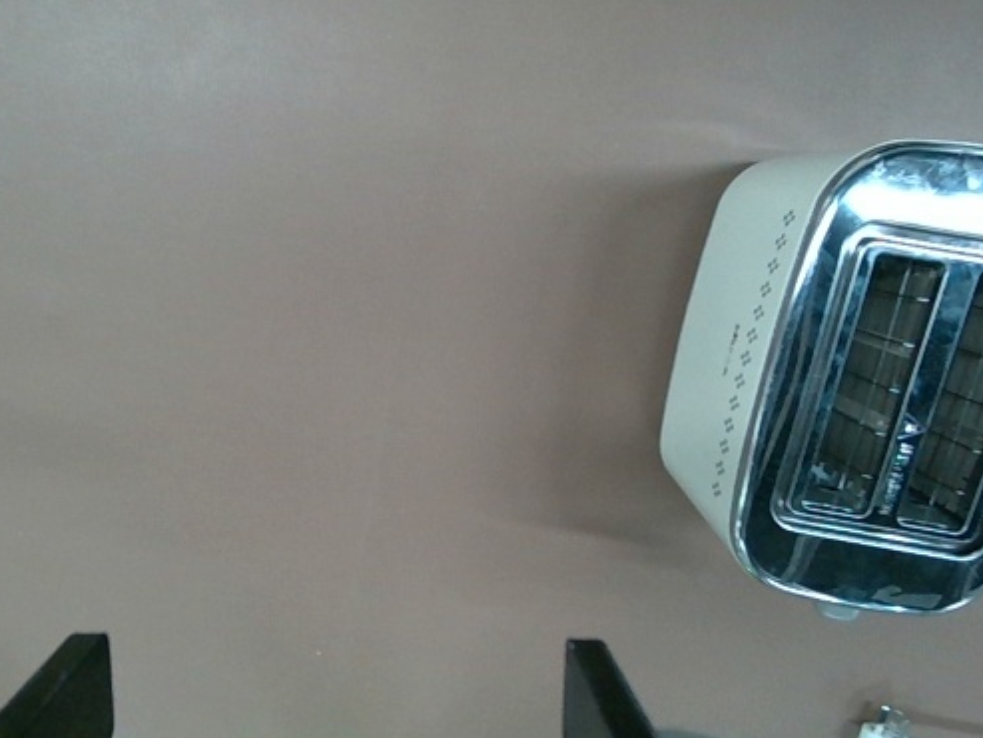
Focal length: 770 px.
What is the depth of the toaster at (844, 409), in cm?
41.8
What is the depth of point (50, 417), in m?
0.628
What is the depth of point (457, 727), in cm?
66.1
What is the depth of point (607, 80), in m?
0.543
